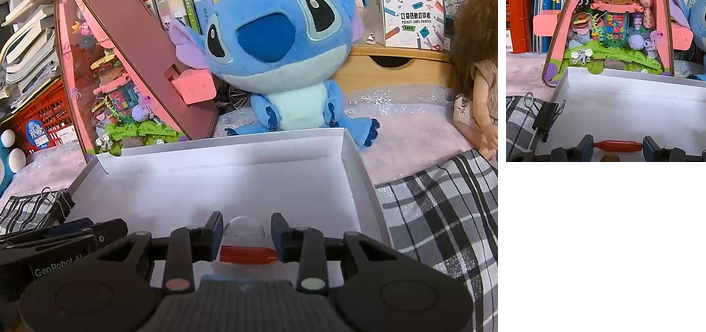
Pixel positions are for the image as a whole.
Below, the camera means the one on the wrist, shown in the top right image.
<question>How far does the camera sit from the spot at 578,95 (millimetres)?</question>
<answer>221 millimetres.</answer>
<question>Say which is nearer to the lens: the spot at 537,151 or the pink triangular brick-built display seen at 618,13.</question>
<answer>The spot at 537,151.</answer>
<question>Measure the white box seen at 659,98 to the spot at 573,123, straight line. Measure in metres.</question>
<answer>0.116 metres.</answer>
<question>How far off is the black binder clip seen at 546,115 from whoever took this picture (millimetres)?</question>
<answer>152 millimetres.</answer>
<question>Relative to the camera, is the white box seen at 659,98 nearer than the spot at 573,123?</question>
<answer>No.</answer>
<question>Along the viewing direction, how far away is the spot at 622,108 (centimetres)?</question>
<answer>21.1 centimetres.</answer>
